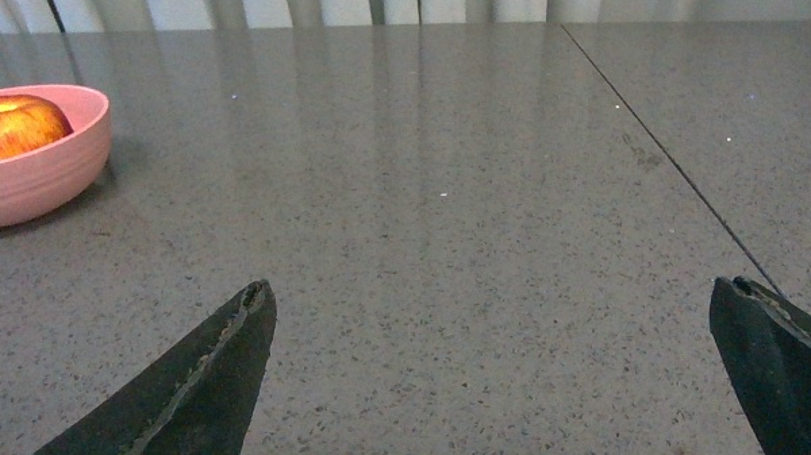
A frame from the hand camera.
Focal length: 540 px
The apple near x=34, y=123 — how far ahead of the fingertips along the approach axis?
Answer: 0.230 meters
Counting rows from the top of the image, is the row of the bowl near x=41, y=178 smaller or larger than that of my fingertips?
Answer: smaller
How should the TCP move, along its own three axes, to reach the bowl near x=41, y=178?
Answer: 0.232 meters left, 0.086 meters down, 0.184 meters forward
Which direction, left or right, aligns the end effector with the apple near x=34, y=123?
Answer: left
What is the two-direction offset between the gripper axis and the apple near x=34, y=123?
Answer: 0.261 meters left, 0.073 meters down
